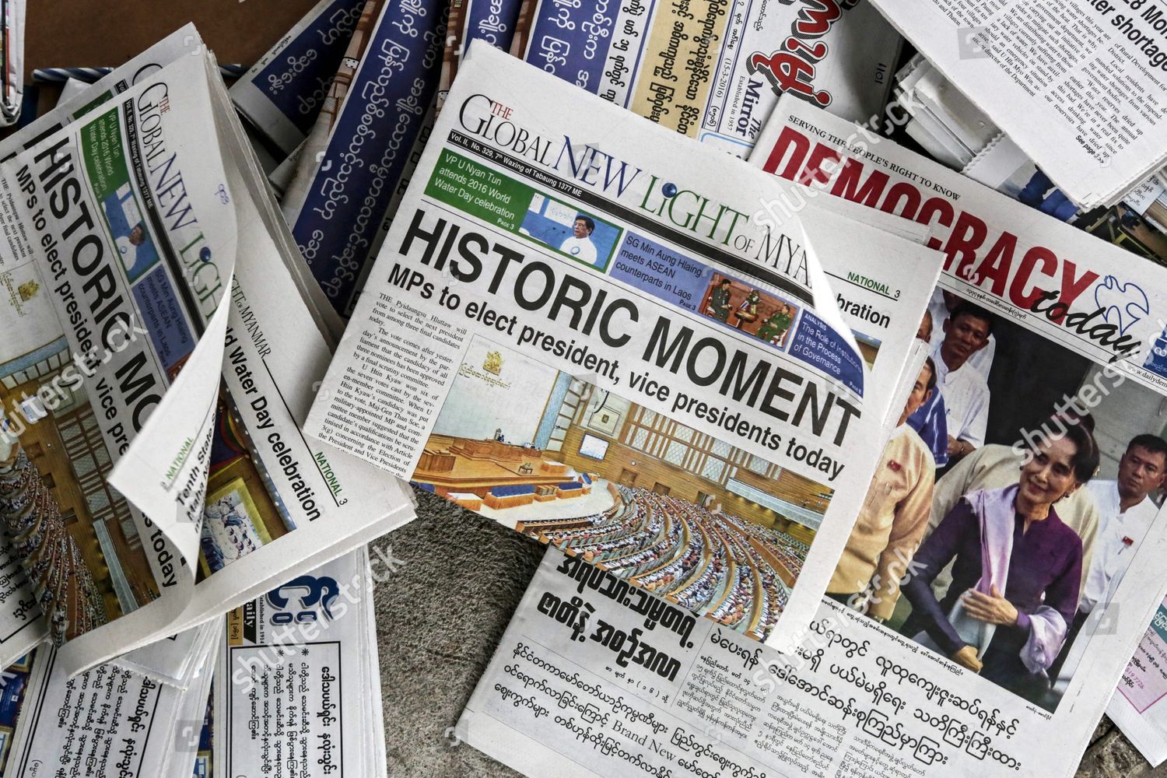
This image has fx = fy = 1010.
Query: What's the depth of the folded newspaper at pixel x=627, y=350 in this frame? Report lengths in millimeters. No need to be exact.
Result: 546 millimetres
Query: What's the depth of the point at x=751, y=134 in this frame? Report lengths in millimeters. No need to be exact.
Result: 574 millimetres
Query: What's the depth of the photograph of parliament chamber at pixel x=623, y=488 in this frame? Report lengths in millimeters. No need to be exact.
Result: 551 millimetres
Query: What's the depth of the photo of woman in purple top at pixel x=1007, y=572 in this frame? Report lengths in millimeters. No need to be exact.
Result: 577 millimetres
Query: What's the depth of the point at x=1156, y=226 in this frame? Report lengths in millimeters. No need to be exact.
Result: 561 millimetres
